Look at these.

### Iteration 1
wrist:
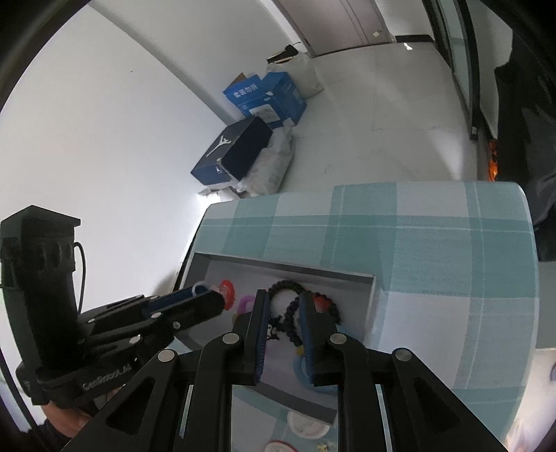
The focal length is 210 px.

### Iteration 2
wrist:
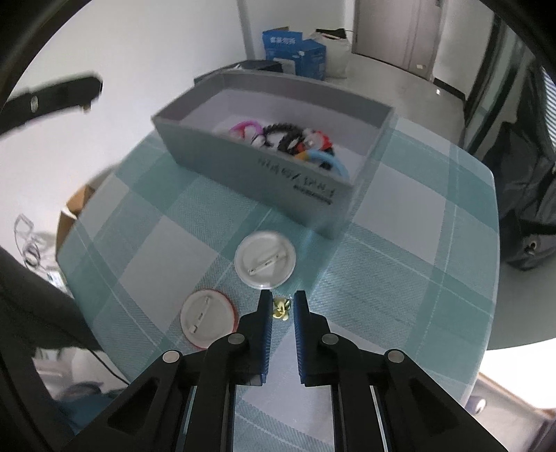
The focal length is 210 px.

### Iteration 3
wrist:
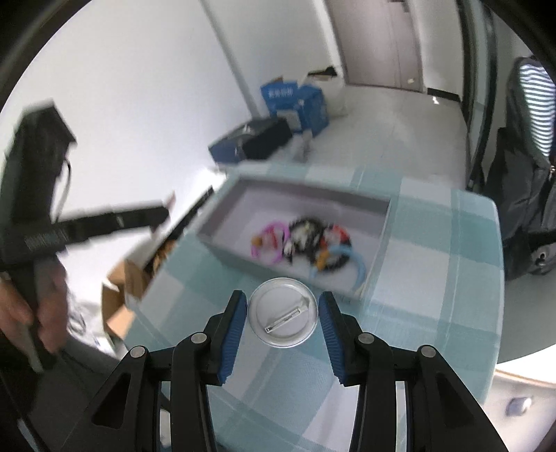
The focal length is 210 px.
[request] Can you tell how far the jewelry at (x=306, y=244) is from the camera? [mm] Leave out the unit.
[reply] 228
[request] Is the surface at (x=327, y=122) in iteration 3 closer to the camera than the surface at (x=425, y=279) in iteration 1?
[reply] no
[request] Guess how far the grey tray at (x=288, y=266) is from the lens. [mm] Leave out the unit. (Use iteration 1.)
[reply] 154
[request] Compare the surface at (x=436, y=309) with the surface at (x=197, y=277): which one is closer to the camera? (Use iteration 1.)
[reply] surface at (x=436, y=309)
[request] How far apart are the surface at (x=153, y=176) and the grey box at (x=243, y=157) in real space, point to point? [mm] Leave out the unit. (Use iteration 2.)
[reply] 136
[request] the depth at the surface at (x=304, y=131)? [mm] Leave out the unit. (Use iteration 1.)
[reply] 1014
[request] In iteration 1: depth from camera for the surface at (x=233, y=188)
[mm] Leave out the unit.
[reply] 921
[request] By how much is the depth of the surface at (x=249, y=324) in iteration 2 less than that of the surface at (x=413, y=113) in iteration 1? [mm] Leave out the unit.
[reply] 627
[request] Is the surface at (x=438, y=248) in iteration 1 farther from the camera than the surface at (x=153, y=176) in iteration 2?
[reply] no
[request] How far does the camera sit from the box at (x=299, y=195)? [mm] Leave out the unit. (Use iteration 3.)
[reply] 234
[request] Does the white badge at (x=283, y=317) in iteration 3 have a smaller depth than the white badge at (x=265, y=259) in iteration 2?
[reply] yes
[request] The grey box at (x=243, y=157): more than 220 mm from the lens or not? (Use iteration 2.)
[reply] no
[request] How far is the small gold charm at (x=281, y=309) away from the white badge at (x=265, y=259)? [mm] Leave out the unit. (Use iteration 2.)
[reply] 36
